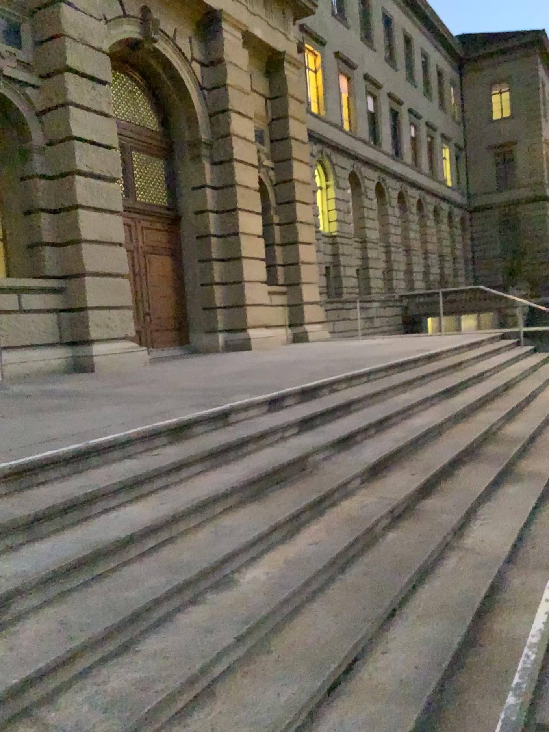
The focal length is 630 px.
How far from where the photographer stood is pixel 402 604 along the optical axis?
301 cm

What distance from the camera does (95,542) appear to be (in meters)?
2.68

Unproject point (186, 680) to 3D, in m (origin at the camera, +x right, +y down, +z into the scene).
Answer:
(-0.30, 1.09, 2.19)

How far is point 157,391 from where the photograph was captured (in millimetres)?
4930

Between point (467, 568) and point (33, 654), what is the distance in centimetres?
232

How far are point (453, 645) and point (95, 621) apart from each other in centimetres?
152

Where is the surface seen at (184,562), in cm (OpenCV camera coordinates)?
(-40, 86, 277)

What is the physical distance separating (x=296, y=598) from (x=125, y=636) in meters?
0.83

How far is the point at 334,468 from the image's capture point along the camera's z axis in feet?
13.3

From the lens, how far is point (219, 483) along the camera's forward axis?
3494 millimetres

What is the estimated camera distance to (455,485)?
4.54m

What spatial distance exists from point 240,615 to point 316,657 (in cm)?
33

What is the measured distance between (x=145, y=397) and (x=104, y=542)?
2117 mm

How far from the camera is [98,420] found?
4.03m

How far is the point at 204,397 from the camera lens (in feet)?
15.4

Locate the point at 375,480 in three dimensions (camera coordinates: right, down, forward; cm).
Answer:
(68, 76, 422)

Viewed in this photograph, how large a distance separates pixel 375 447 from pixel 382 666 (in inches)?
79.3

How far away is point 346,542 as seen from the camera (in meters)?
3.37
